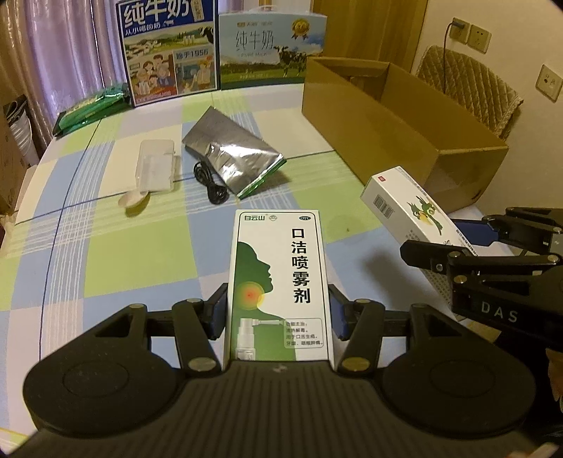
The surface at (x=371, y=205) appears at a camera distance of 196 mm.
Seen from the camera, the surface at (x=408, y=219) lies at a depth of 168 mm.
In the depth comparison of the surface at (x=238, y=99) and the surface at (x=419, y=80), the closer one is the surface at (x=419, y=80).
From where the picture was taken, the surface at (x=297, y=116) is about 517 mm away.
